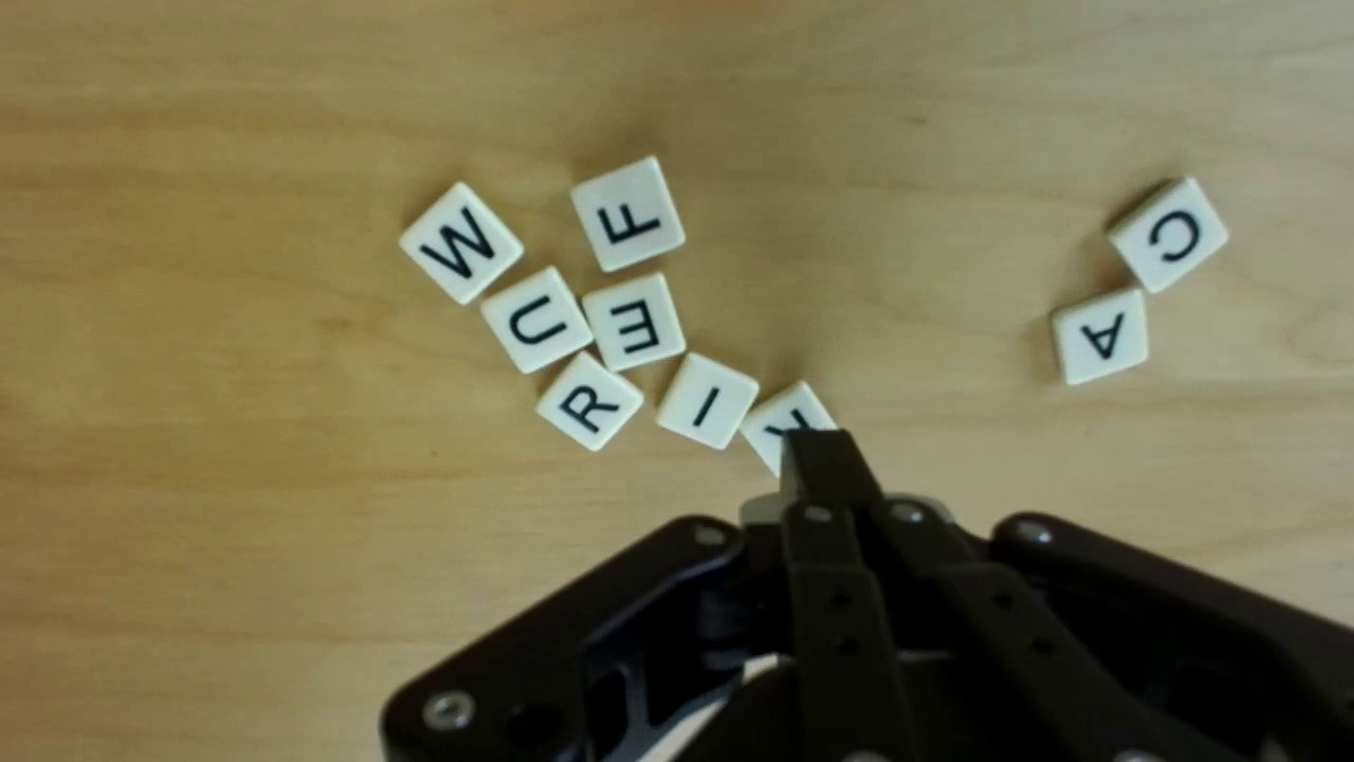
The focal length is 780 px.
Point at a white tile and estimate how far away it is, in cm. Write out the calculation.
Position in the image: (622, 199)
Endpoints: (611, 171), (645, 258)
Span in the image = sqrt((645 - 611)^2 + (258 - 171)^2) = 93 px
Physical span ≈ 1.9 cm
Distance from the camera = focal length * physical span / span in the image = 780 * 1.9 / 93 = 15.9 cm
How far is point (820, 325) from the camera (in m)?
0.175
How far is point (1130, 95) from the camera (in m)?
0.155
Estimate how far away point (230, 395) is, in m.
0.177
